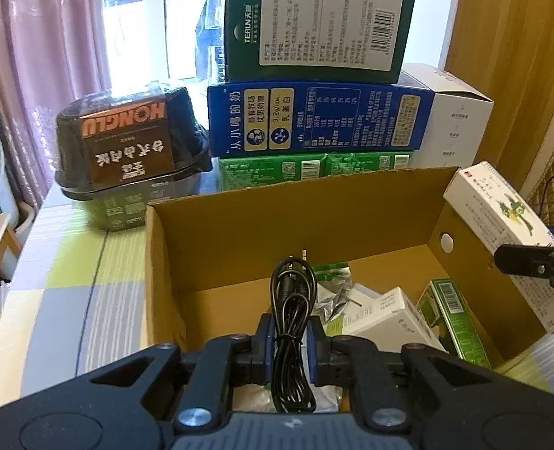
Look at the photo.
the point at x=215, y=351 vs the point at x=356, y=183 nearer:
point at x=215, y=351
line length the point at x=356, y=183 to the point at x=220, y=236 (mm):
145
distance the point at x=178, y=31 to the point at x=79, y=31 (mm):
615
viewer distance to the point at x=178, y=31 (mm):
1479
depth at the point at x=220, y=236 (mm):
323
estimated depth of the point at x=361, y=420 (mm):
57
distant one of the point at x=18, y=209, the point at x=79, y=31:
point at x=18, y=209
